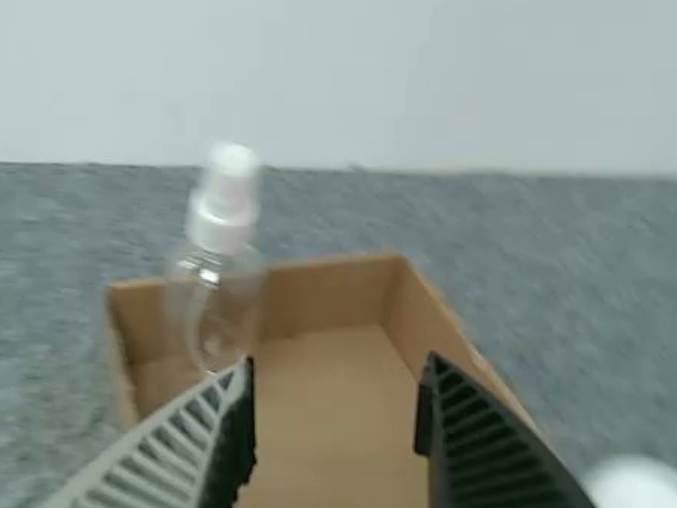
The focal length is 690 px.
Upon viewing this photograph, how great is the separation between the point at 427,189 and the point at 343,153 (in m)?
0.07

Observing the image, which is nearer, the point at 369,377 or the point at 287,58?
the point at 369,377

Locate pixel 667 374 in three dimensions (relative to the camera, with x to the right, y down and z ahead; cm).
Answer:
(20.4, 7.5, 42.9)

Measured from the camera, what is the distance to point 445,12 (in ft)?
1.58

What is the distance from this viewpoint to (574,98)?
0.55 m

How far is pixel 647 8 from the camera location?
0.52 m

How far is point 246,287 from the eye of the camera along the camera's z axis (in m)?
0.29

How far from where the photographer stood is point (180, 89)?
18.89 inches

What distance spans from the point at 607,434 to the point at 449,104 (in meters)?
0.27

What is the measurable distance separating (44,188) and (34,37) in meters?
0.10

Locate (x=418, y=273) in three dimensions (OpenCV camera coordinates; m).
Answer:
(0.045, 0.011, 0.383)

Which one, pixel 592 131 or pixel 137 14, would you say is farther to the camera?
pixel 592 131

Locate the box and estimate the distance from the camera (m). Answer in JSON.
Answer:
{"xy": [334, 432], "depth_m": 0.343}

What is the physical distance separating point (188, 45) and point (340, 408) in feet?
0.86

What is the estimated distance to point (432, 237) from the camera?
0.50 metres

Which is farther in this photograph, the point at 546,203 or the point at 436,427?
the point at 546,203

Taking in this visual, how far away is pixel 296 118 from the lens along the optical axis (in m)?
0.51

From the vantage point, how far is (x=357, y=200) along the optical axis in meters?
0.53
